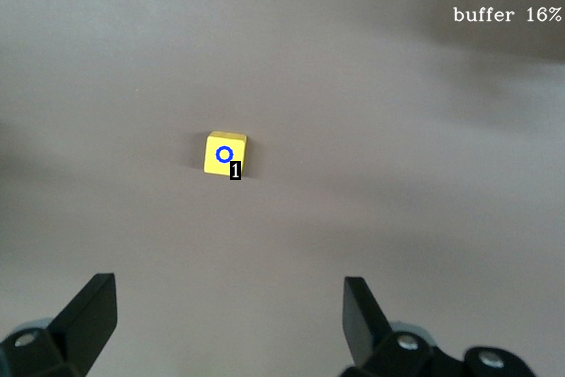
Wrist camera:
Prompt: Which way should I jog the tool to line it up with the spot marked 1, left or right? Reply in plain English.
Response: Left, no doubt.

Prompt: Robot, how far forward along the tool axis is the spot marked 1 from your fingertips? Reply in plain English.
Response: Roughly 35.2 cm ahead of the tips.

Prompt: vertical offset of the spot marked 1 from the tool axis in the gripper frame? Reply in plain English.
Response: Should be 0.6 cm up.

